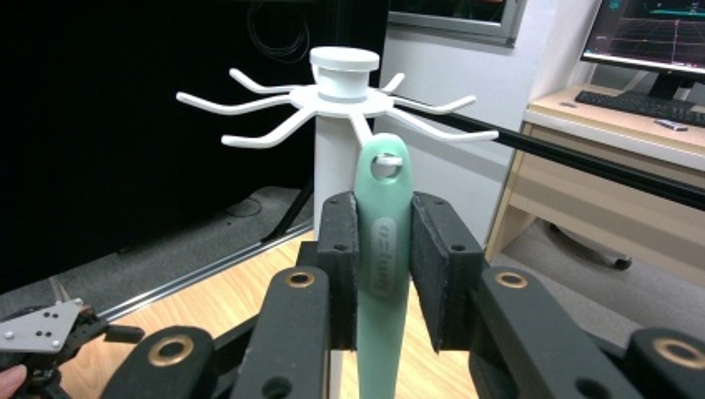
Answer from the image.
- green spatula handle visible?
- Yes
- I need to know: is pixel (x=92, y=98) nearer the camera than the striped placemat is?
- No striped placemat in view, so I can't say.
